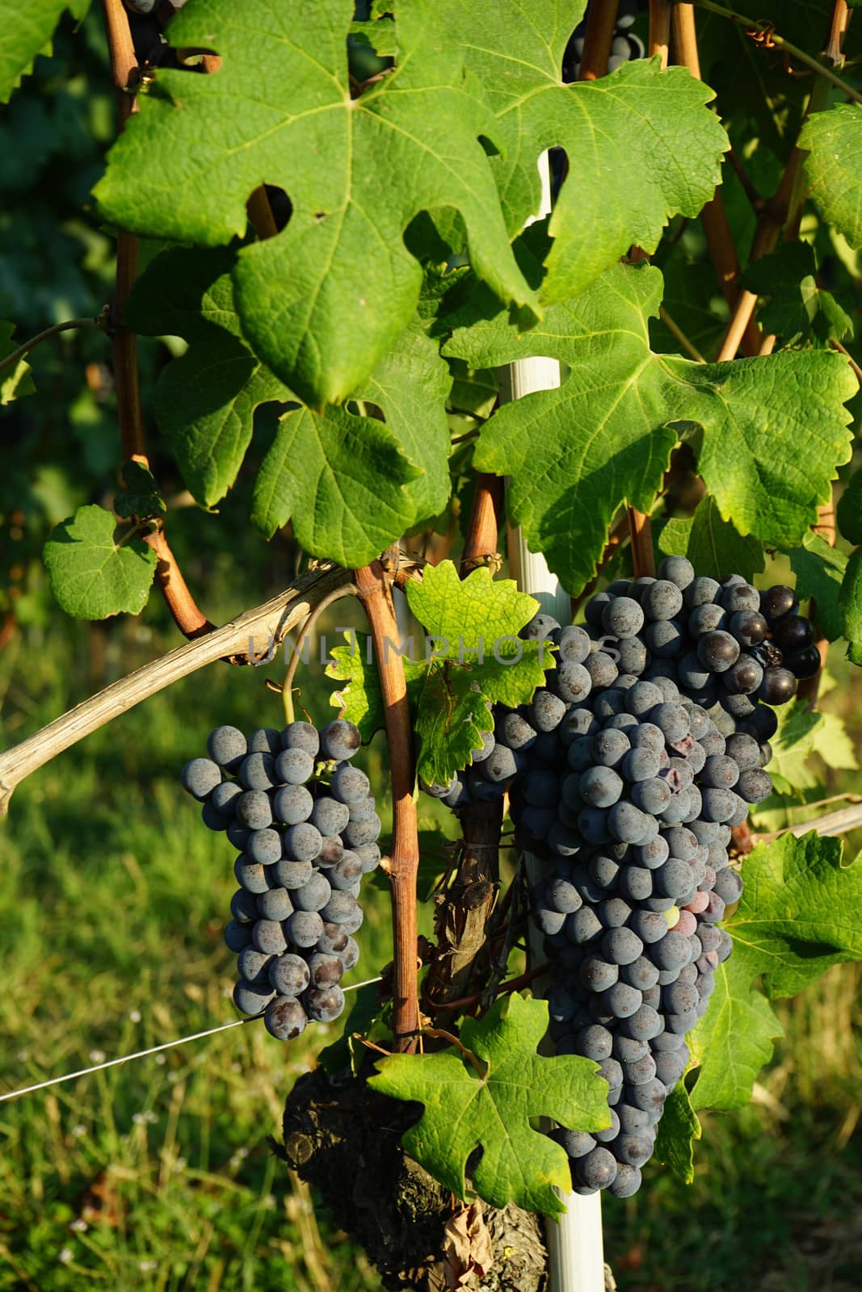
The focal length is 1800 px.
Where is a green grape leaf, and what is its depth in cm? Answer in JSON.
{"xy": [309, 445], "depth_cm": 65.9}
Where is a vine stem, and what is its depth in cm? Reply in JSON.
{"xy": [401, 805], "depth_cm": 72.3}
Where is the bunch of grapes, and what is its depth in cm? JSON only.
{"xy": [642, 820], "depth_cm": 69.3}
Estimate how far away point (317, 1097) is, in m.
0.82
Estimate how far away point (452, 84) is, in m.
0.61
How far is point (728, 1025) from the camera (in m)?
0.80
